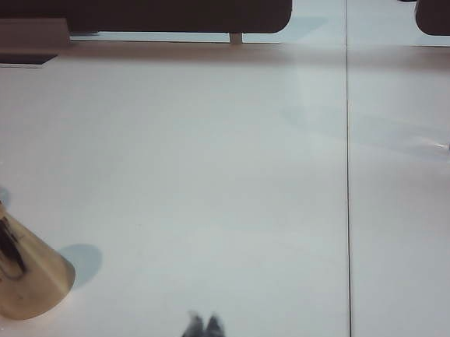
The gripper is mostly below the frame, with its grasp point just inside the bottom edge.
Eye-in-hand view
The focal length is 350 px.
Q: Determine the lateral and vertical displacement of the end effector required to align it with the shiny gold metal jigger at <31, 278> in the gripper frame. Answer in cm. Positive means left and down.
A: (12.6, 8.7)
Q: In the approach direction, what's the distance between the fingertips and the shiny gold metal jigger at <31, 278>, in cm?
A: 9.7
